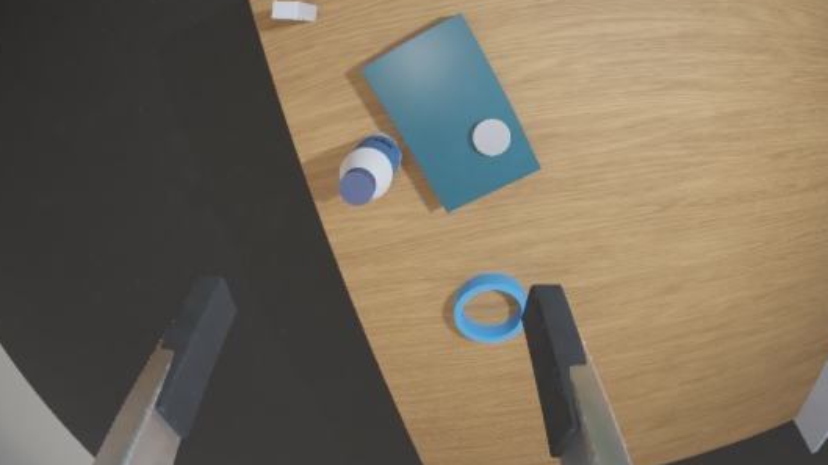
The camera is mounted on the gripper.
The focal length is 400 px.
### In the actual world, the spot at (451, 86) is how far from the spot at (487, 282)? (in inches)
approximately 8.9 inches

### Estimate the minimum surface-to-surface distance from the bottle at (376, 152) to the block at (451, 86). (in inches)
approximately 0.5 inches

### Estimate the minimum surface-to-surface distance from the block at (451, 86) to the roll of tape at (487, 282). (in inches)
approximately 4.0 inches

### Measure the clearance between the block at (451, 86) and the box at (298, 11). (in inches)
approximately 2.9 inches

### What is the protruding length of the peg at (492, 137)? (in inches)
approximately 0.3 inches

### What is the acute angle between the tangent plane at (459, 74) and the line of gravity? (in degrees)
approximately 90 degrees

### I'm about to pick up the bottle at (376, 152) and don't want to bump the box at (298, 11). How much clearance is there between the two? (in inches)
approximately 5.4 inches

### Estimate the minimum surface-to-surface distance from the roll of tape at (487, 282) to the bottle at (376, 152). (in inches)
approximately 6.4 inches

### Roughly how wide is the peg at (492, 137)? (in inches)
approximately 1.4 inches

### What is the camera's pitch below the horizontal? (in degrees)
approximately 63 degrees

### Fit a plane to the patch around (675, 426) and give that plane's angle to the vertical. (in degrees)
approximately 90 degrees

